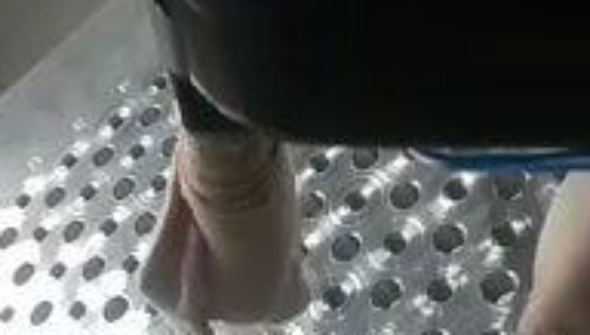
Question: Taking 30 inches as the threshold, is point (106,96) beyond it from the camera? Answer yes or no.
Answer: No.

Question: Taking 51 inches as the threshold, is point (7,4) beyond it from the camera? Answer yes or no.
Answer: Yes.

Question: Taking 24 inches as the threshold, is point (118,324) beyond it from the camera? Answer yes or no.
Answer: No.

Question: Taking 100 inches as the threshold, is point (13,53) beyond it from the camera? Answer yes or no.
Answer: No.

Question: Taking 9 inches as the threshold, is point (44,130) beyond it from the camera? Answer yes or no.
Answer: Yes.

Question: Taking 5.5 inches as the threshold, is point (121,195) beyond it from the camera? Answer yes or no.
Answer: Yes.

